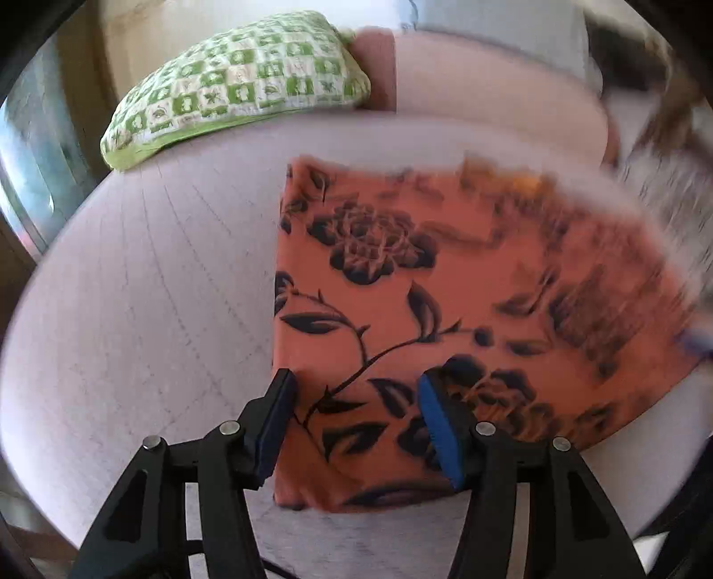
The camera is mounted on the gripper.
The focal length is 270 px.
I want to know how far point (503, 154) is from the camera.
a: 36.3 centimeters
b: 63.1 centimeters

a: 36.3 centimeters

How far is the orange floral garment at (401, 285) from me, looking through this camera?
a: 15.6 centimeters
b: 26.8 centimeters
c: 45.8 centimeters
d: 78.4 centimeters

a: 15.6 centimeters

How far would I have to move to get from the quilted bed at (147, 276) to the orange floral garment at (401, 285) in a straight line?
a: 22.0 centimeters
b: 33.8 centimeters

a: 22.0 centimeters

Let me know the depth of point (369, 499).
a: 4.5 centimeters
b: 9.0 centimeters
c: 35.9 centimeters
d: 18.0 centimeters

b: 9.0 centimeters

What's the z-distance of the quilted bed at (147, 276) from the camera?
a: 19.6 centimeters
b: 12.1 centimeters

a: 19.6 centimeters

